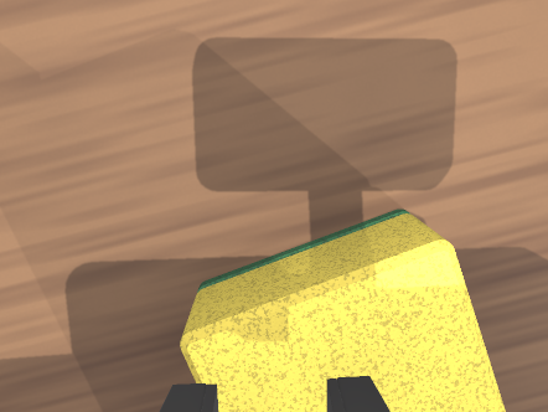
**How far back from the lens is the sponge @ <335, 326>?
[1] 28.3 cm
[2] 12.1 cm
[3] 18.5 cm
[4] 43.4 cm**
2

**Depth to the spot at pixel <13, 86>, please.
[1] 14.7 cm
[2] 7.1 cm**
1

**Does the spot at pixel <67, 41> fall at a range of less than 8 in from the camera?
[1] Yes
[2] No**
1

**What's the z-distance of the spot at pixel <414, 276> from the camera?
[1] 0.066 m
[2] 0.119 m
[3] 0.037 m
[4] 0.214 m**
2

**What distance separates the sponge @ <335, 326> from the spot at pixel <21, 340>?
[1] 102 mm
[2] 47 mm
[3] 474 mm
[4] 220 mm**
1

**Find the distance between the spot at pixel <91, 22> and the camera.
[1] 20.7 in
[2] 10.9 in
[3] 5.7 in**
3

